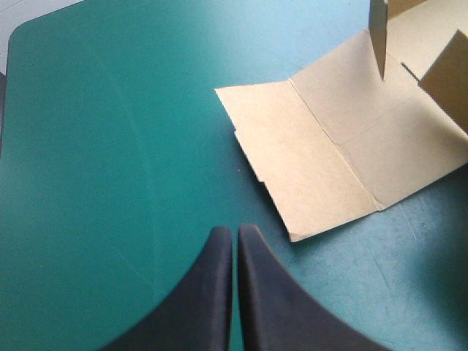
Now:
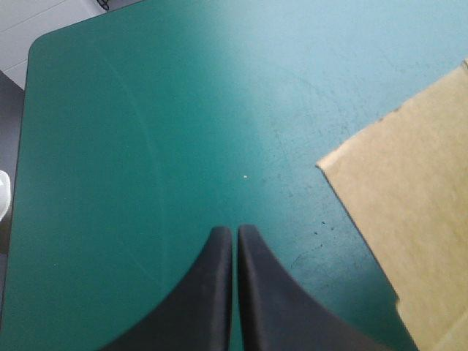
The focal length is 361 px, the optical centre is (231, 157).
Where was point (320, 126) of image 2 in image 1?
hidden
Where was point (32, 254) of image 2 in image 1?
[19, 256]
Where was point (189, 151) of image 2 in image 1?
[180, 145]
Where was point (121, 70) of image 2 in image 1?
[106, 60]
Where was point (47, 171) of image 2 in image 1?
[31, 169]
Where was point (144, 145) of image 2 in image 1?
[133, 140]
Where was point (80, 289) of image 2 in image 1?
[69, 293]
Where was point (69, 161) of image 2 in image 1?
[54, 158]
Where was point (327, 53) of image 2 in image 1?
[323, 38]
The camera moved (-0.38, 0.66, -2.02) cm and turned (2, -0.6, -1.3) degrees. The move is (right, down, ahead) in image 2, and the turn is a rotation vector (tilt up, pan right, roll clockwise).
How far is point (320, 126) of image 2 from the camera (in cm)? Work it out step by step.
In image 1: hidden, so can't triangulate
Estimated depth ≈ 42.2 cm
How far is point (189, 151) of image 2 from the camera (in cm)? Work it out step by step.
In image 1: (180, 145)
Lens distortion: small
Without the rotation = (180, 145) rotated by (-2, 0.6, 1.3) degrees = (184, 157)
Disparity in y = 157 − 151 = 6 px, too small to triangulate
Estimated depth ≈ 44.8 cm
